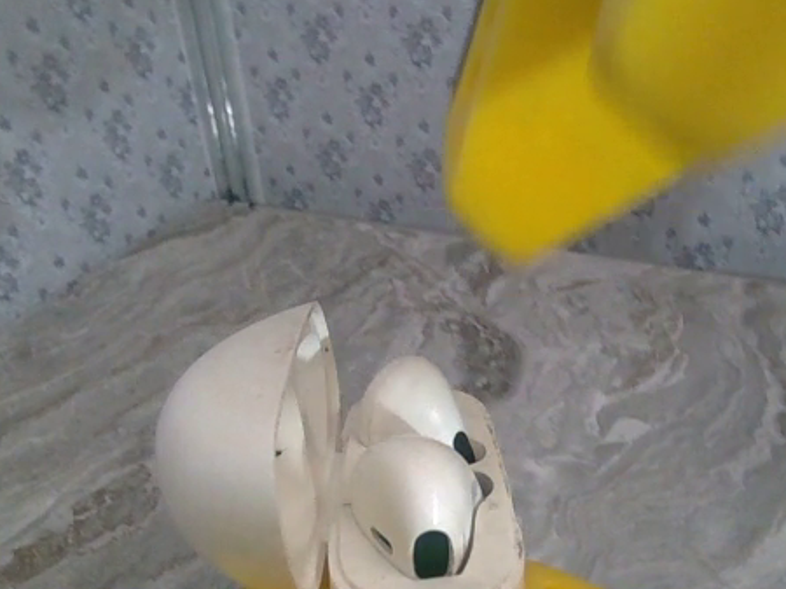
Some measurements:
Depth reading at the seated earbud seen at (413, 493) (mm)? ~66 millimetres
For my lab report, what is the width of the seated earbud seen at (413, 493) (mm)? ~14 millimetres
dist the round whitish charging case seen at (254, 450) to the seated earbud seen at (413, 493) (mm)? ~16 millimetres
